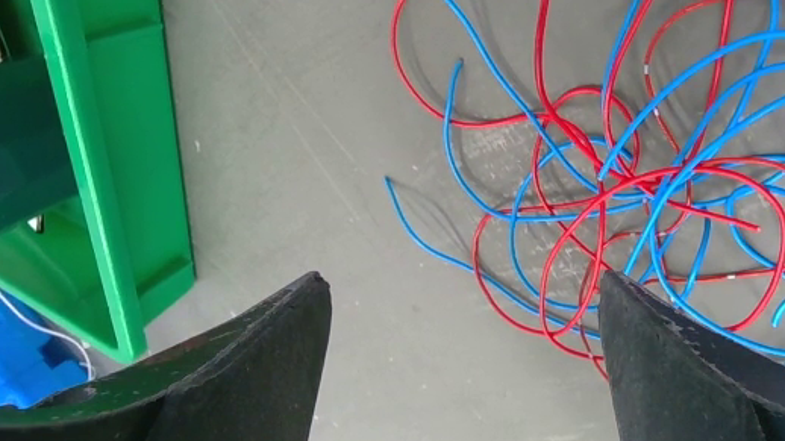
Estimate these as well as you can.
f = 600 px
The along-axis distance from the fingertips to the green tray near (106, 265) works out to 3 inches.
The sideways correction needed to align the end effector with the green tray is 7 inches left.
